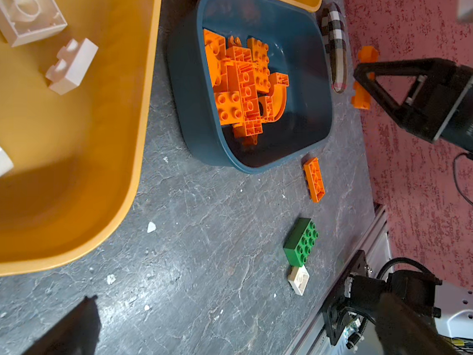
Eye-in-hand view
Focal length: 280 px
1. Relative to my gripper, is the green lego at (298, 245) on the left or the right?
Right
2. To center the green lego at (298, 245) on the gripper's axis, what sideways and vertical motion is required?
8.6 cm to the right and 20.5 cm down
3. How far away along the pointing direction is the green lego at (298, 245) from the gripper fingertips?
23.7 cm
